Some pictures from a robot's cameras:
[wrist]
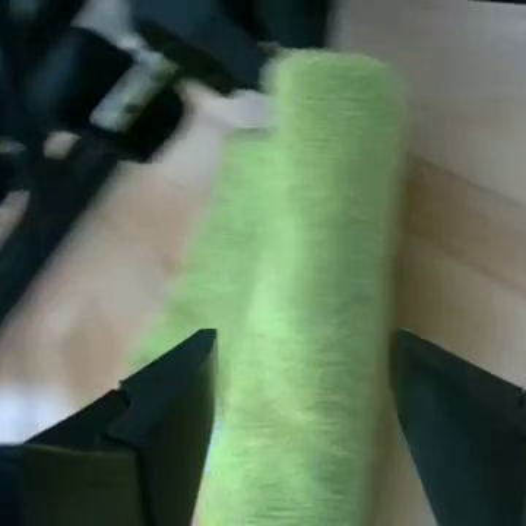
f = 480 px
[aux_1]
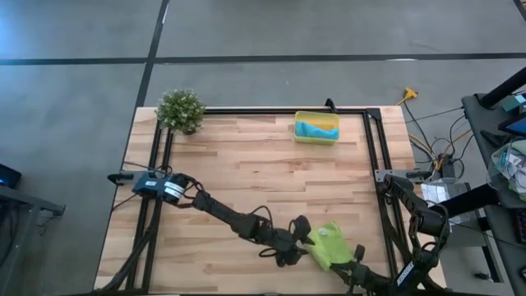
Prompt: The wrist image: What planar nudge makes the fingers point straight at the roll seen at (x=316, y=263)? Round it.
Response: It needs 1 cm right and 1 cm up.

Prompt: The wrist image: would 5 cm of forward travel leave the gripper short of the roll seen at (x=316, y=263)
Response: No

